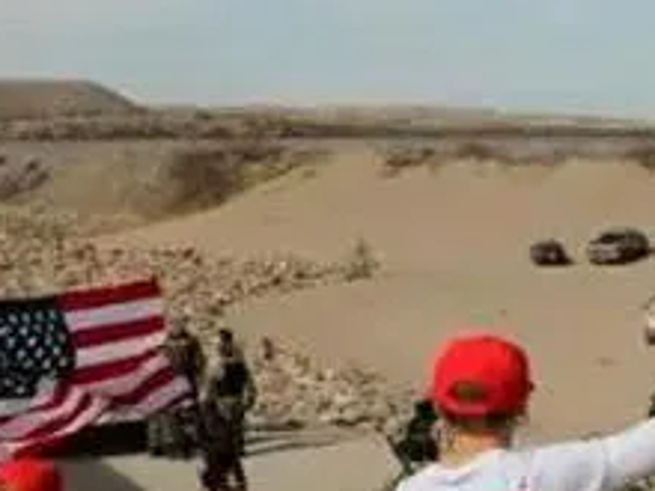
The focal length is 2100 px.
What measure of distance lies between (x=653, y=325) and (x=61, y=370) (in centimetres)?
3106

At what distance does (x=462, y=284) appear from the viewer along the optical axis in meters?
57.8

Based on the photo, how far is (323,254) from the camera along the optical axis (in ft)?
246

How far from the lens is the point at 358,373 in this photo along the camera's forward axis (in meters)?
36.0

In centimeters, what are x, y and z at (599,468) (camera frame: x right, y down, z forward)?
(58, 48, 447)

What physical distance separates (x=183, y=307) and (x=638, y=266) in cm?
1926

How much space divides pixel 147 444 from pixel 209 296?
3176 cm

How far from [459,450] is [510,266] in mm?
63598

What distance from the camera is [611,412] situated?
110 feet

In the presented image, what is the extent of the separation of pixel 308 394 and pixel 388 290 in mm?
25177

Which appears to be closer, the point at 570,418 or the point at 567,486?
the point at 567,486

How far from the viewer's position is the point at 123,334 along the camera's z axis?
529 inches

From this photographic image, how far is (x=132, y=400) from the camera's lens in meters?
13.5

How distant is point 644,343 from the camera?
143 feet

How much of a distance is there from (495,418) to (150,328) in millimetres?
9360

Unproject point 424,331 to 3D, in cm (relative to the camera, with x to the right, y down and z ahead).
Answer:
(217, 193, 4704)

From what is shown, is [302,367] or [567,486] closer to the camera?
[567,486]

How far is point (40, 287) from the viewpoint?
55.7 m

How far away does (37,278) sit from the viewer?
58.1m

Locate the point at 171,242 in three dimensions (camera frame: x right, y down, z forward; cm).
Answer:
(-582, -10, 7893)
